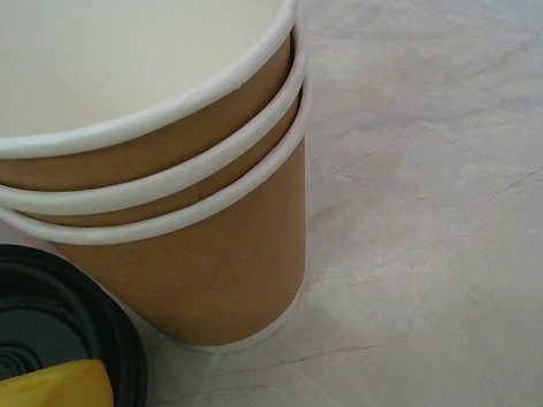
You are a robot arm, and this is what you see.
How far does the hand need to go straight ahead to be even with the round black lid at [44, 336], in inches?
1.8 in.
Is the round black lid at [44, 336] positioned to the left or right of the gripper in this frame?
Left.
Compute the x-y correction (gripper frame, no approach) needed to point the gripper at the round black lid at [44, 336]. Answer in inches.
3.7 in left, 1.2 in down.
